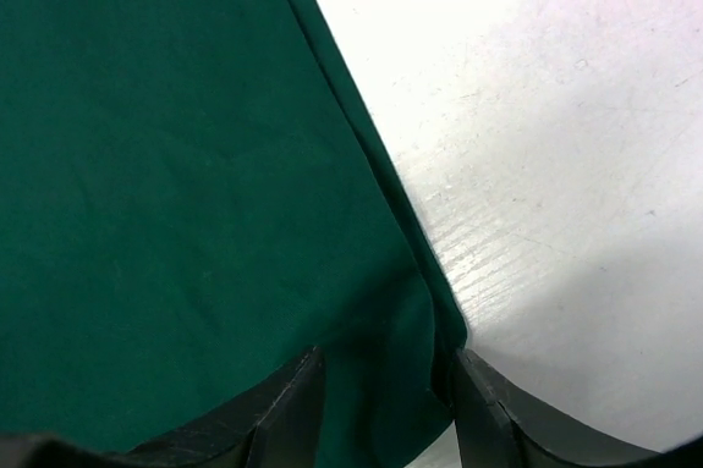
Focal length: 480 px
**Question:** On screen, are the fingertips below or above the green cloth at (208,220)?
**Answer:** below

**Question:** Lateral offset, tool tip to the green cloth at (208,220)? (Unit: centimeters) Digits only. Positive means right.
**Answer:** -6.8

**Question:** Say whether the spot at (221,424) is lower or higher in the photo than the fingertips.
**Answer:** lower

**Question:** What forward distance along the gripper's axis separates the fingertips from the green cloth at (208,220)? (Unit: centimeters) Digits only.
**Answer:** 6.1

